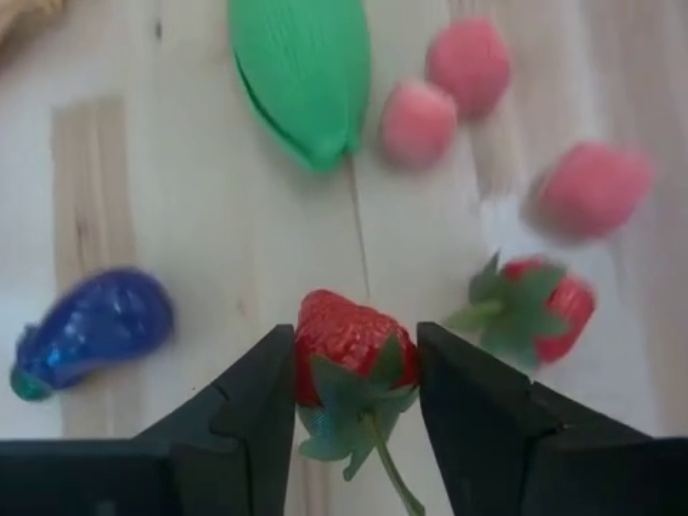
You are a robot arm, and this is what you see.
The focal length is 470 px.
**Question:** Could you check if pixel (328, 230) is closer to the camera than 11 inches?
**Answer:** Yes

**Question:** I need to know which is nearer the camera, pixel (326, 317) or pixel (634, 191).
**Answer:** pixel (326, 317)

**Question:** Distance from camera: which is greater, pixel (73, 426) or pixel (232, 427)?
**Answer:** pixel (73, 426)

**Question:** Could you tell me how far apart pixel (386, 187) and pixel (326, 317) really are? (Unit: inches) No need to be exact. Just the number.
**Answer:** 3

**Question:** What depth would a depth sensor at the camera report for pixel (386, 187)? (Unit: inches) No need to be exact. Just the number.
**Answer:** 7

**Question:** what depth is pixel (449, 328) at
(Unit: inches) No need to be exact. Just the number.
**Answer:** 6

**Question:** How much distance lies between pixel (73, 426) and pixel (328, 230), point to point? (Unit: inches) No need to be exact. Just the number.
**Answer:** 5

